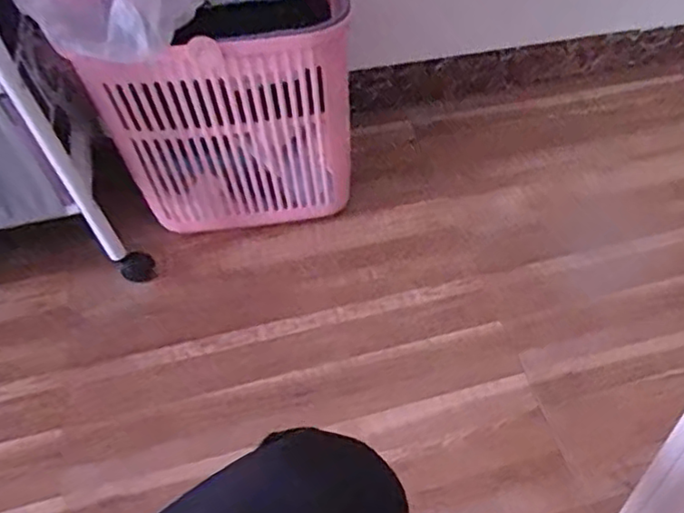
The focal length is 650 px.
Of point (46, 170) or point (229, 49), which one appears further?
point (46, 170)

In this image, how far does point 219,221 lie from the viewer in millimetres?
1141

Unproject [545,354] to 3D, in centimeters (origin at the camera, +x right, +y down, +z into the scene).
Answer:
(29.5, 14.2, 90.4)

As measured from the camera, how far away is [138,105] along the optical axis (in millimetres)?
954

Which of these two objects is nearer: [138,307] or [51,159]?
[51,159]

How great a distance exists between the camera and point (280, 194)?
1.103m

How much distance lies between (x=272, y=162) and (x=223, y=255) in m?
0.192

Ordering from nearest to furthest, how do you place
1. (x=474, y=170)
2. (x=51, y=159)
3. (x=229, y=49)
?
1. (x=229, y=49)
2. (x=51, y=159)
3. (x=474, y=170)

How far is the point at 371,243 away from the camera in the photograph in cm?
109.9

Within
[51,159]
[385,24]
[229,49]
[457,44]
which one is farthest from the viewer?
[457,44]

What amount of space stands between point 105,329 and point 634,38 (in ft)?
3.923

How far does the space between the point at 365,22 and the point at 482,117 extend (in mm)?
296

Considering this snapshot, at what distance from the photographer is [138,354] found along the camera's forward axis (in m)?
1.003

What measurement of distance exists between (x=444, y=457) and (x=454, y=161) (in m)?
0.608

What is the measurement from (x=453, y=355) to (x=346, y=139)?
37.5cm

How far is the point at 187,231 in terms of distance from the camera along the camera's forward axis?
1150mm

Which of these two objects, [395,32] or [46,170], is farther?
[395,32]

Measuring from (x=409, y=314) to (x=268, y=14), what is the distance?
472mm

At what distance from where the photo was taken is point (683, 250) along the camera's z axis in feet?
3.359

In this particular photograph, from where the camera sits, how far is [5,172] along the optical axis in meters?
0.947

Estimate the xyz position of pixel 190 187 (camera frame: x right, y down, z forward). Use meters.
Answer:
(-0.229, -0.105, 1.093)

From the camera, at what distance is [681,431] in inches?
17.83

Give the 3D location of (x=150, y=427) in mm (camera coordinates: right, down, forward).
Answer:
(-251, 231, 915)
